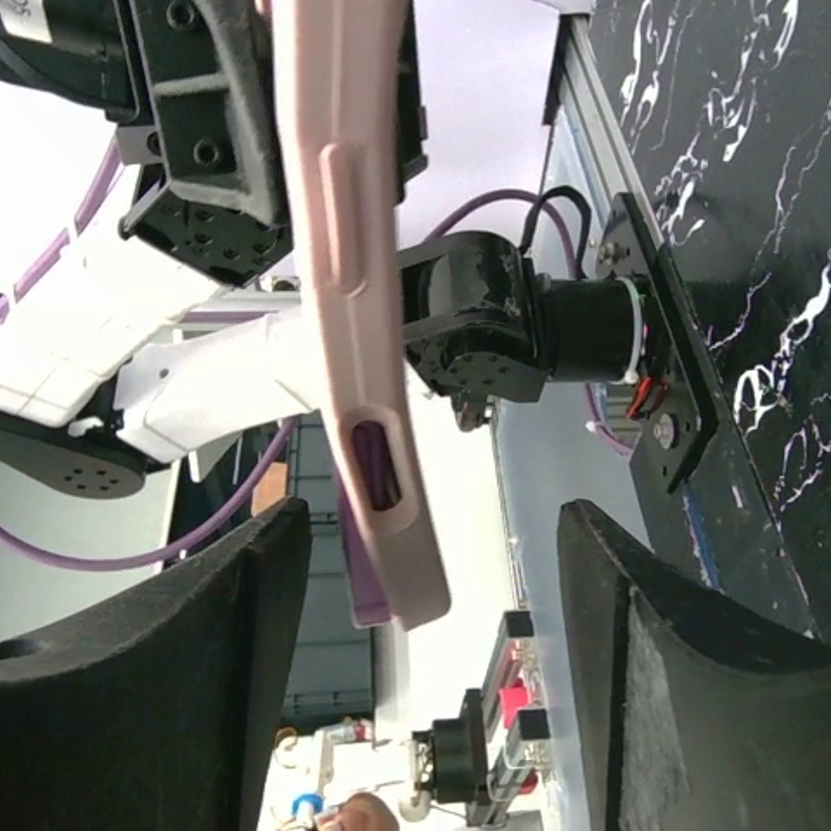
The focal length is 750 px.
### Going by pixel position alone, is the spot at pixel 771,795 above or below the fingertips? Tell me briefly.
In the shot, the spot at pixel 771,795 is below the fingertips.

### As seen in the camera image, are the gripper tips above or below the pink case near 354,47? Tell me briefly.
The gripper tips appear below the pink case near 354,47 in the camera image.

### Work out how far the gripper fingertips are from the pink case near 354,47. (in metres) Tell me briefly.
The separation between the fingertips and the pink case near 354,47 measures 0.094 m.

